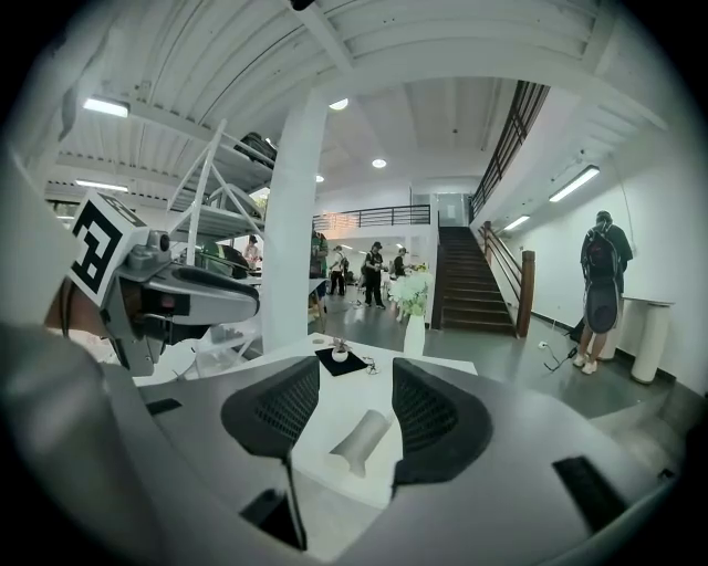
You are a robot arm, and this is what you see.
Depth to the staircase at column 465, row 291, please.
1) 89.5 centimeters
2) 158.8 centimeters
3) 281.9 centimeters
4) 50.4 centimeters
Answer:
3)
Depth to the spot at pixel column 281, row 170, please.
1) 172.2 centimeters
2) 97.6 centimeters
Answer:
2)
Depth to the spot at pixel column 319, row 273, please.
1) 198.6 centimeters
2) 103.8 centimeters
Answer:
1)
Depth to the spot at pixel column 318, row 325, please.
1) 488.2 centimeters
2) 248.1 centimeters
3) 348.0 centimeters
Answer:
2)
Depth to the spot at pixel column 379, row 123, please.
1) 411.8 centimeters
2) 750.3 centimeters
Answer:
1)
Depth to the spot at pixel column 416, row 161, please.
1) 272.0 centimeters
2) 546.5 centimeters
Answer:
2)
